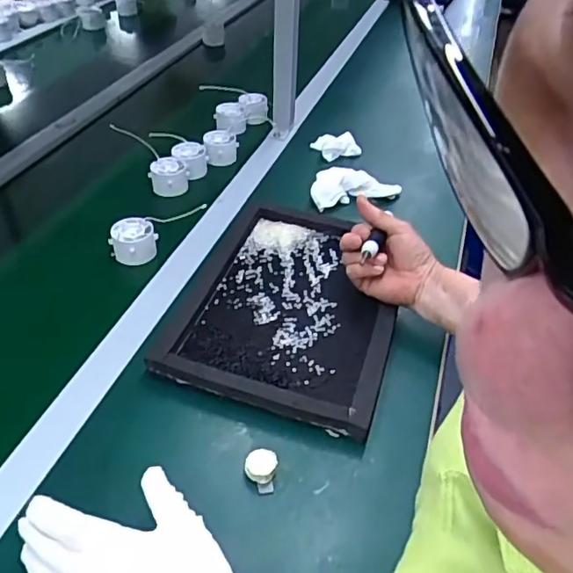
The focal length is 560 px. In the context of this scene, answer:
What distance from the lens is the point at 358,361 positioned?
55.8cm

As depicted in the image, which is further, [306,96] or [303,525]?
[306,96]

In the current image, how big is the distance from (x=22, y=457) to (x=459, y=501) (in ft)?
1.21

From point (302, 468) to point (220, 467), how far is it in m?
0.07

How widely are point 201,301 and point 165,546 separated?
0.952 ft

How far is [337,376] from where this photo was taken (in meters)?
0.55

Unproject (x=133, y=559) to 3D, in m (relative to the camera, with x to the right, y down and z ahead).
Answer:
(-0.101, 0.179, 0.367)

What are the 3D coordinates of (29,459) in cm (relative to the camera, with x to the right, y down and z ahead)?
(-21.7, 14.6, 47.2)

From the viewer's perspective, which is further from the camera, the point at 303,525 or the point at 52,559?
the point at 303,525

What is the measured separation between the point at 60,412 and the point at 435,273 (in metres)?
0.39

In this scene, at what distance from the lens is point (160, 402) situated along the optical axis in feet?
1.73

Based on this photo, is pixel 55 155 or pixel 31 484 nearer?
pixel 31 484

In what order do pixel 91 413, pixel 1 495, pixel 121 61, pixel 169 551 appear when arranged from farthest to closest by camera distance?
pixel 121 61, pixel 91 413, pixel 1 495, pixel 169 551

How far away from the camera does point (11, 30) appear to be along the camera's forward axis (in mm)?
1315

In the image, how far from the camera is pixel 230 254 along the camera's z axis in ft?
2.26

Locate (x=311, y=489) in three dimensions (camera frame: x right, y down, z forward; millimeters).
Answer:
(21, 171, 471)

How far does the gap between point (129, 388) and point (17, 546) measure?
0.16 meters

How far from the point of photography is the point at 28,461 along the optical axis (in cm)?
47.0

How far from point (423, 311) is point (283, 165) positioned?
40.4 centimetres

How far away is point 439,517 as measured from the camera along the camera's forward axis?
293 millimetres

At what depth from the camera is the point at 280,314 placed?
0.61m

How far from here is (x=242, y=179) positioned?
2.812ft

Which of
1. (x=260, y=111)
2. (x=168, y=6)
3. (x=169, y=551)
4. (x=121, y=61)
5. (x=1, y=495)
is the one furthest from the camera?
(x=168, y=6)
